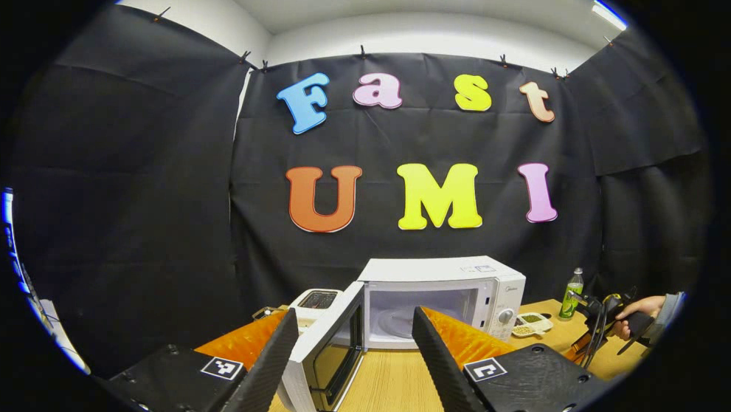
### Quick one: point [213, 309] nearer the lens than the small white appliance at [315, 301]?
No

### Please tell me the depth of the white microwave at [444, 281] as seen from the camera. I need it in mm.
465

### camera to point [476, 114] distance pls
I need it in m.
0.904

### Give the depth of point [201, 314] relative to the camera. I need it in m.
0.646

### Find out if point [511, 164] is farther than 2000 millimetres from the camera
No

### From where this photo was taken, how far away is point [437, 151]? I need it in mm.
915

